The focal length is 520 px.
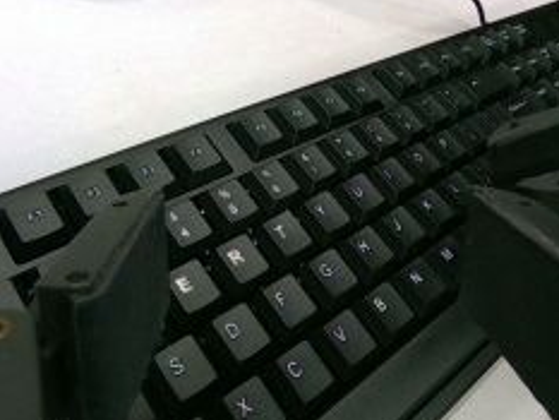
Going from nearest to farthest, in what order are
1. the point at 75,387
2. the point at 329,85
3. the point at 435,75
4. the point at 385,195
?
the point at 75,387
the point at 385,195
the point at 329,85
the point at 435,75

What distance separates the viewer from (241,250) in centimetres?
16.4

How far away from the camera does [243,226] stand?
0.566ft

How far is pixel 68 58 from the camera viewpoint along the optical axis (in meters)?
0.22

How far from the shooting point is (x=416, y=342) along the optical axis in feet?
0.55

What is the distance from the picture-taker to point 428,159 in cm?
21.5

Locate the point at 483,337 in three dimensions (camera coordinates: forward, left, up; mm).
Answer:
(179, -69, -43)

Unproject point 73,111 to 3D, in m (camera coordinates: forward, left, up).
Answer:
(0.202, 0.081, 0.039)

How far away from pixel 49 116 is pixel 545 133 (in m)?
0.18

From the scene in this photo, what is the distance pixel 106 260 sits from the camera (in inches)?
2.96

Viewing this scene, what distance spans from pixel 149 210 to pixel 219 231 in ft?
0.25

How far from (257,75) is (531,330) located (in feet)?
0.63

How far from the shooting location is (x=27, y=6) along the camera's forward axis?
22.7cm

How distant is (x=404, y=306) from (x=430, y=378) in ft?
0.08

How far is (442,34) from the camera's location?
317mm

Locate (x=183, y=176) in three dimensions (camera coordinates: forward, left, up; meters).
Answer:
(0.176, 0.032, 0.011)

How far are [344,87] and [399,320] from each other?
0.10m

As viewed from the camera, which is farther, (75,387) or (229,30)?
(229,30)

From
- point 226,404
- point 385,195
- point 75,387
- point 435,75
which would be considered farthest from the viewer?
point 435,75

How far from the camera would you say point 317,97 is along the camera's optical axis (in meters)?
0.21

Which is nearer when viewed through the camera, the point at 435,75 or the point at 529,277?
the point at 529,277

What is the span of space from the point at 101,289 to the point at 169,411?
78 millimetres

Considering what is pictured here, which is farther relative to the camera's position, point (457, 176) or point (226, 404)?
point (457, 176)
